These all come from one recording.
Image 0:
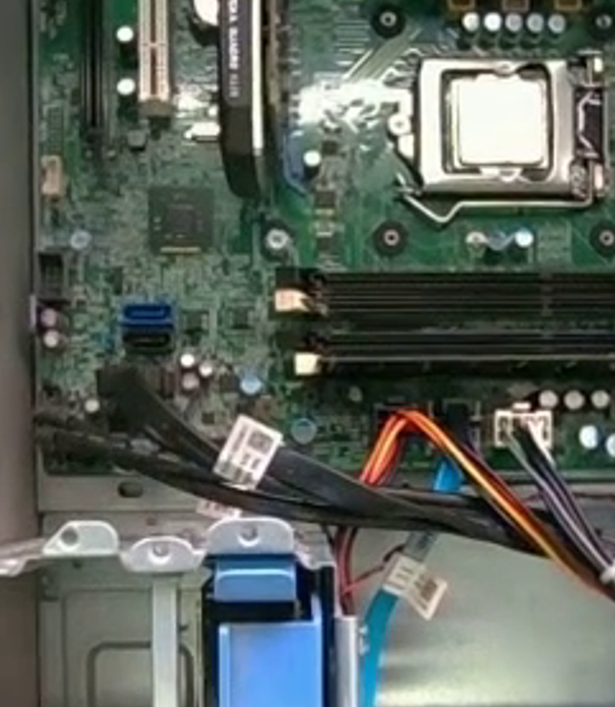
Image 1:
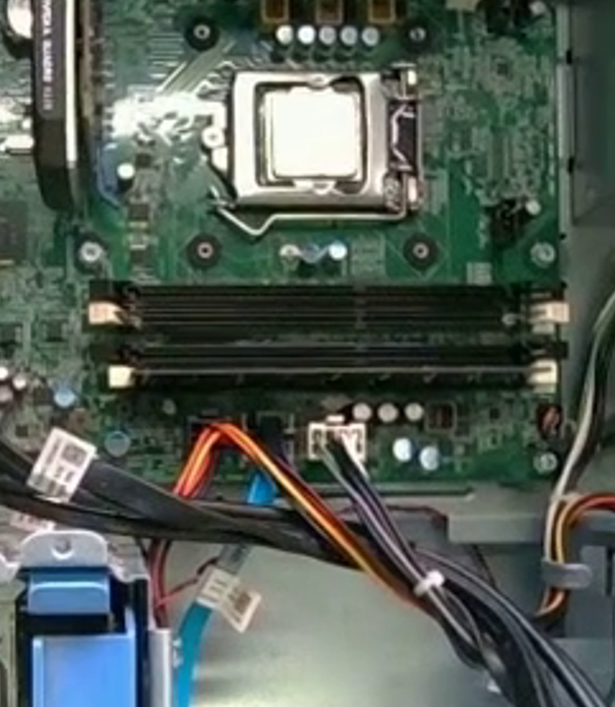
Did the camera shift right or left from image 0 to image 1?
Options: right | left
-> right
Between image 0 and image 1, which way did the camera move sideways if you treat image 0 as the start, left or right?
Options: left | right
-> right
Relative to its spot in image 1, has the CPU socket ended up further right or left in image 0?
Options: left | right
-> right
